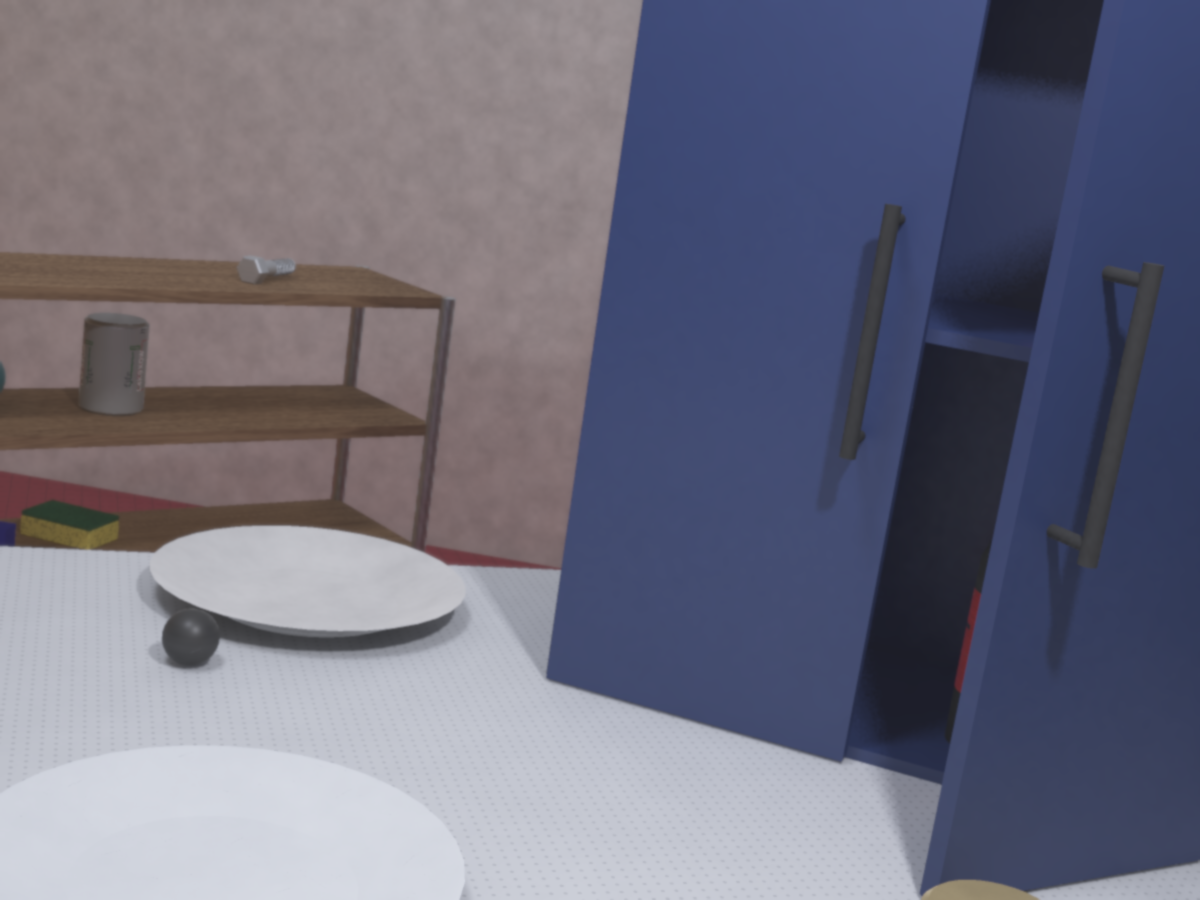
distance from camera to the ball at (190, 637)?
about 1.12 metres

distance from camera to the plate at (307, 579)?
about 1.34 metres

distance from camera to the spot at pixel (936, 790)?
about 1.11 metres

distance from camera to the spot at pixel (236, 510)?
about 2.16 metres

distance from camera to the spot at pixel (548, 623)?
about 1.33 metres

